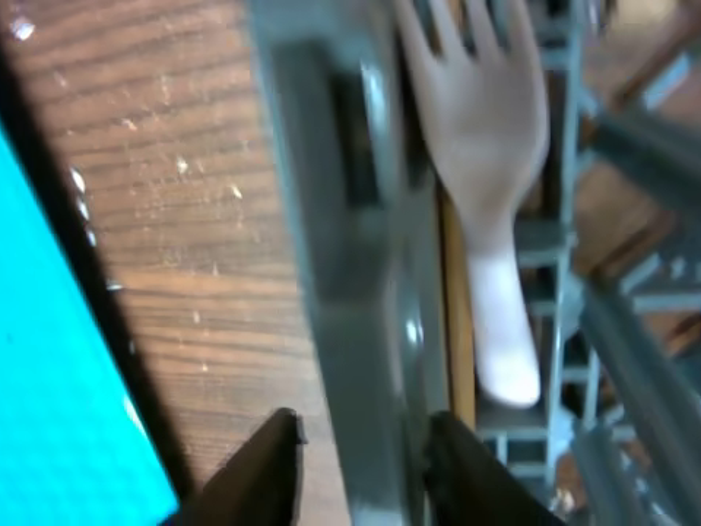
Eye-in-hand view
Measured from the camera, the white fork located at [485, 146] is 9.3 cm away.
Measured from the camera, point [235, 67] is 14.4 cm away.
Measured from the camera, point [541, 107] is 8.8 cm away.
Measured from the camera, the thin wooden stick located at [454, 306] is 13.5 cm away.
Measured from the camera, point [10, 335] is 20.9 cm away.
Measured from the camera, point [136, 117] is 15.7 cm away.
